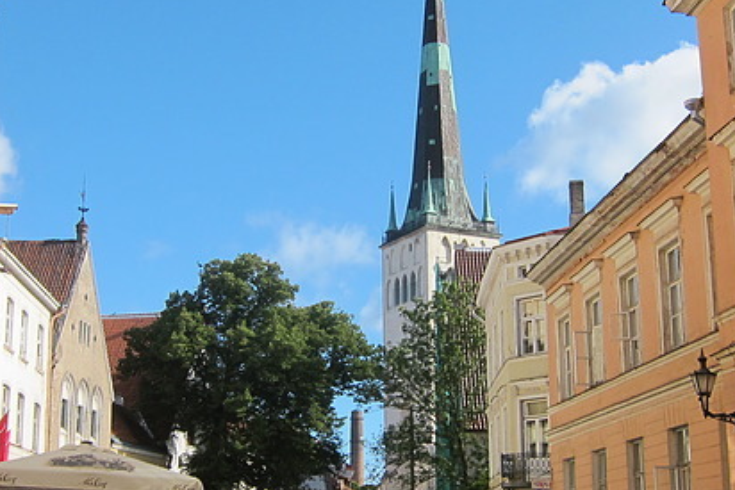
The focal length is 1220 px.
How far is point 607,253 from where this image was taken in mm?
27965

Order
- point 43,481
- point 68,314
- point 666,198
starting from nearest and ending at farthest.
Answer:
point 43,481
point 666,198
point 68,314

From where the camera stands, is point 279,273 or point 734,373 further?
point 279,273

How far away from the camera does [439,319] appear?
5260 cm

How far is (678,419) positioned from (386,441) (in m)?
30.8

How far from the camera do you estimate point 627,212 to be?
26.7 meters

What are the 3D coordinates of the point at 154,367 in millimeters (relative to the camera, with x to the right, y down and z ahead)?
(-10334, 5969, 58540)

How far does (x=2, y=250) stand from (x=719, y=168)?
1002 inches

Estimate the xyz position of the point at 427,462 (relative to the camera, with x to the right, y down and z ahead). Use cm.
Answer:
(256, 935, 5197)

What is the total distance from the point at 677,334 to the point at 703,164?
12.0ft

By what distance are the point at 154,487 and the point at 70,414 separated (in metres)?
37.7

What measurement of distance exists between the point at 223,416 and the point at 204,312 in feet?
18.4

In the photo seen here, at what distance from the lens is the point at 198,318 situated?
58.2 meters

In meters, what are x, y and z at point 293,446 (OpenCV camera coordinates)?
(-3.51, 9.55, 57.15)

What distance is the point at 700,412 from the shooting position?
21737mm

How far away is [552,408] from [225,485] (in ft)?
94.9

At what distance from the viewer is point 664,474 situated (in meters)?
23.9

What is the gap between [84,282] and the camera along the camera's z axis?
179ft

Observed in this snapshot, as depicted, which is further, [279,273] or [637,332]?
[279,273]

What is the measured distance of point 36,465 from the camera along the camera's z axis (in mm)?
15371

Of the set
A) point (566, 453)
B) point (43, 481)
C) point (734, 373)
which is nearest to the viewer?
point (43, 481)

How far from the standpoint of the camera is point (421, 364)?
52.2 m
